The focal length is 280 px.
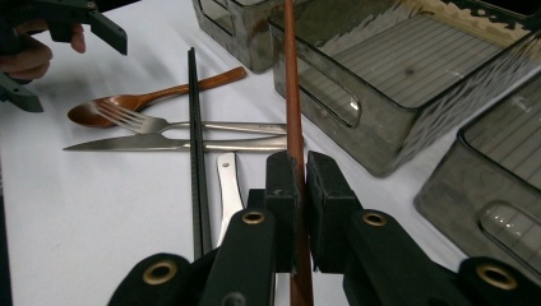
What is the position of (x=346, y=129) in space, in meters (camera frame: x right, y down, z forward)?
(0.061, -0.019, 0.219)

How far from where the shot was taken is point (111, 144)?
0.264 metres

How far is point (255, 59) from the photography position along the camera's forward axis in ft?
0.980

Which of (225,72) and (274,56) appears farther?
(225,72)

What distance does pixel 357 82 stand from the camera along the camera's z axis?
18.1cm

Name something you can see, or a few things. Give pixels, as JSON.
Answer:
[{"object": "brown chopstick", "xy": [291, 96]}]

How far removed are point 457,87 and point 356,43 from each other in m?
0.186

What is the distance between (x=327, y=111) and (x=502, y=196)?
0.418 ft

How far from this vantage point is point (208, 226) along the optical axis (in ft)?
0.663

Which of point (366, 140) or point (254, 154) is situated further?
point (254, 154)

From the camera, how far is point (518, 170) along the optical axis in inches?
8.40

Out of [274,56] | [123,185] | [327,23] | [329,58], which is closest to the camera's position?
[329,58]

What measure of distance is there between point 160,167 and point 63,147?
4.34 inches

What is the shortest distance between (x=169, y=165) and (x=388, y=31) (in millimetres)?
307

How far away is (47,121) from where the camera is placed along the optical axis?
0.295 meters

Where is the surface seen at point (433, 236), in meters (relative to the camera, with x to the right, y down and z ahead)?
(0.112, 0.057, 0.189)

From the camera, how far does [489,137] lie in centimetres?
23.3

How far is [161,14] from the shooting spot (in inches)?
16.68
